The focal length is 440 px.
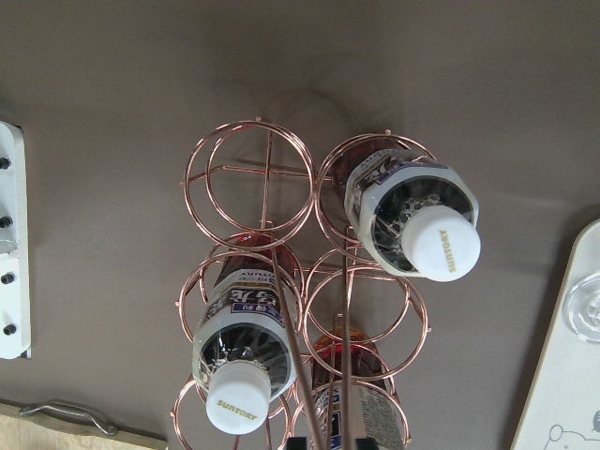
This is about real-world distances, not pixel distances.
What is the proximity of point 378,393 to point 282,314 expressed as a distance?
4.46 inches

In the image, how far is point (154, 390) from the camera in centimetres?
48.2

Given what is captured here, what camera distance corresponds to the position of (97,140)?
41.9 cm

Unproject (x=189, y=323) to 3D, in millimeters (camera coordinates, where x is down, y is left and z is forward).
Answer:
(101, 116, 456)

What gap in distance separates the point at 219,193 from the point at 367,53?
182 millimetres

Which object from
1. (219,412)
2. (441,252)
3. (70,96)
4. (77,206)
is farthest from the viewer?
(77,206)

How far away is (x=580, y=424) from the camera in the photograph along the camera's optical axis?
429 mm

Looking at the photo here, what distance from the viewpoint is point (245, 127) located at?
0.396 m

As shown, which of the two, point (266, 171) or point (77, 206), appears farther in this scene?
point (77, 206)

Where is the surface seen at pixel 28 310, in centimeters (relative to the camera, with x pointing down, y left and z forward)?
(9.1, 29.7, 47.5)

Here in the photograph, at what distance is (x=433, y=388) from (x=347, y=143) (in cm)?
26.1

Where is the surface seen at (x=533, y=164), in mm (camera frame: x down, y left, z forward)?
(-55, -201, 376)

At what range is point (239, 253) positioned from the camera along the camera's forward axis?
1.198 feet

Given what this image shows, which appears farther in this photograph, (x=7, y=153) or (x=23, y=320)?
(x=23, y=320)

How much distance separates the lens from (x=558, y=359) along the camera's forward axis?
16.33 inches

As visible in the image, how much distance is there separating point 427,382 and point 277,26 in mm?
365

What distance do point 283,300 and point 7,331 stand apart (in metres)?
0.366

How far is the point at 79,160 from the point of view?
0.426 m

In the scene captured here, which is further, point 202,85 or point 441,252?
point 202,85

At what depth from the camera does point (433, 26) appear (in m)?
0.359

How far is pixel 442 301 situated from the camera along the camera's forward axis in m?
0.417

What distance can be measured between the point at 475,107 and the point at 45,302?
474 millimetres

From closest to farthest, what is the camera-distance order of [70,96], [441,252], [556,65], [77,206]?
1. [441,252]
2. [556,65]
3. [70,96]
4. [77,206]
